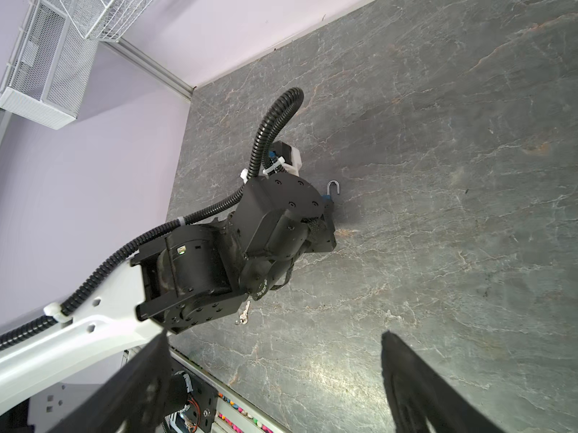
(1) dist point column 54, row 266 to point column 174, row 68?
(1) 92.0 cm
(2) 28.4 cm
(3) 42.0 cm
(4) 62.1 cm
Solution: 4
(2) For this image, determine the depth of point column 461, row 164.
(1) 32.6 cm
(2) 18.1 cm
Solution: 1
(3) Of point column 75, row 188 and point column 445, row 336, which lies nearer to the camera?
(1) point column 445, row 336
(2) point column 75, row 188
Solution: 1
